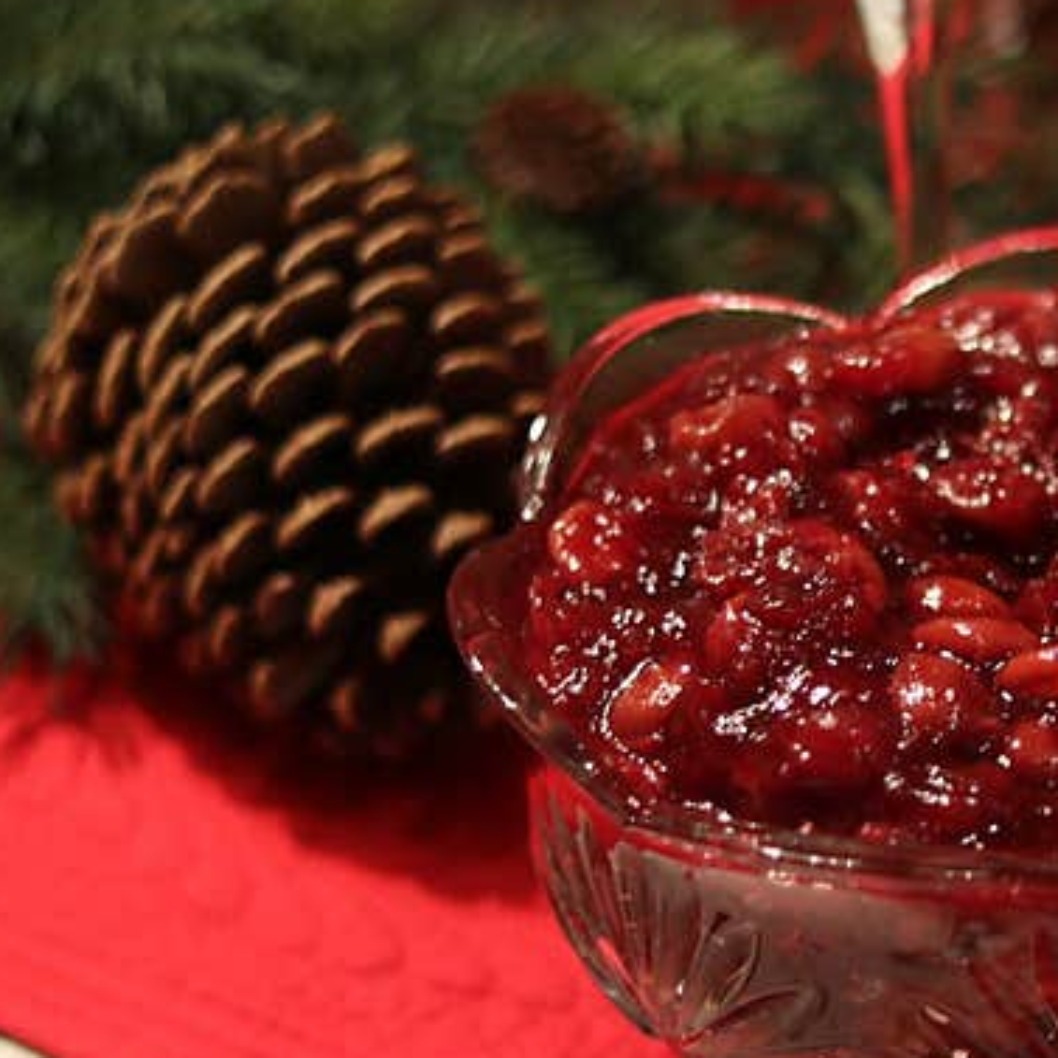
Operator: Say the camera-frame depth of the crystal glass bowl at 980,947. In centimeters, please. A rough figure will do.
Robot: roughly 52 cm
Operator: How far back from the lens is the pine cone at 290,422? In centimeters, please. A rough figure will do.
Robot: roughly 62 cm
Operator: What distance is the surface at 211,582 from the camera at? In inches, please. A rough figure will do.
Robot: roughly 24 in
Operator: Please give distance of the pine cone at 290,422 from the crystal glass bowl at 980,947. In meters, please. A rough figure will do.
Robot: roughly 0.16 m
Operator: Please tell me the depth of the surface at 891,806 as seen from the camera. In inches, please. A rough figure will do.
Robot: roughly 21 in
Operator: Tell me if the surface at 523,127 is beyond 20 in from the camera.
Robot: yep
